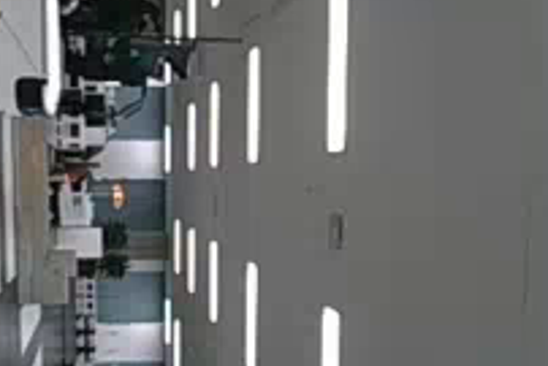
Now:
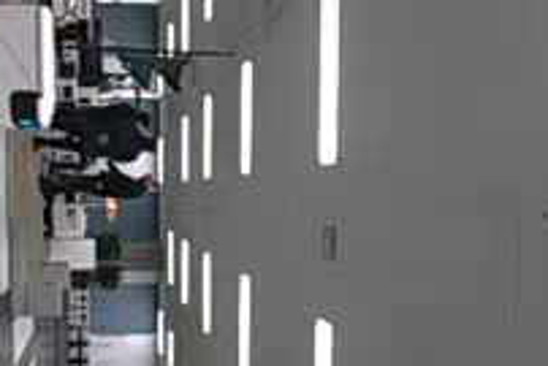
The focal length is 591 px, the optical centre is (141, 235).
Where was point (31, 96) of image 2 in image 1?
[36, 83]
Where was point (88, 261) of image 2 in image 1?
[94, 250]
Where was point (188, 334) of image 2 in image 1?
[195, 323]
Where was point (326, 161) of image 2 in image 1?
[334, 148]
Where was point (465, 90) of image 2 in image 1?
[476, 75]
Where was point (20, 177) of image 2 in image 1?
[26, 166]
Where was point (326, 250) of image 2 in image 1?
[334, 239]
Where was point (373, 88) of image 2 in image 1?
[381, 74]
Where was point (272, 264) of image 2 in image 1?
[280, 253]
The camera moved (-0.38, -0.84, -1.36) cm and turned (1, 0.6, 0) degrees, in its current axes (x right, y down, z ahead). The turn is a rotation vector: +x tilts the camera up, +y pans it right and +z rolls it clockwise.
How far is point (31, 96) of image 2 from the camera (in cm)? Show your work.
Match in image 1: (36, 83)
Lens distortion: small
Without the rotation = (36, 83) rotated by (-1, -0.6, 0) degrees = (30, 94)
Disparity in y = 94 - 96 = -2 px, too small to triangulate
Depth ≈ 361.7 cm
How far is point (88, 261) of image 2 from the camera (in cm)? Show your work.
Match in image 1: (94, 250)
Lens distortion: small
Without the rotation = (94, 250) rotated by (-1, -0.6, 0) degrees = (88, 260)
Disparity in y = 260 - 261 = -1 px, too small to triangulate
Depth ≈ 1094.8 cm
